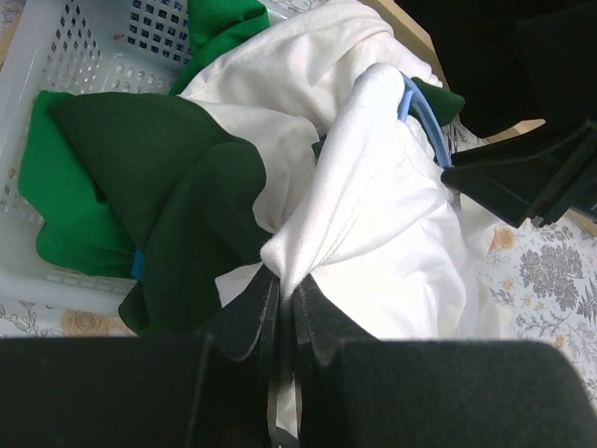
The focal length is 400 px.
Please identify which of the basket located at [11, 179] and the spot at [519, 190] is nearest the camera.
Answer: The basket located at [11, 179].
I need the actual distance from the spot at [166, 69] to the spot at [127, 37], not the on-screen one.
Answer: 0.044 m.
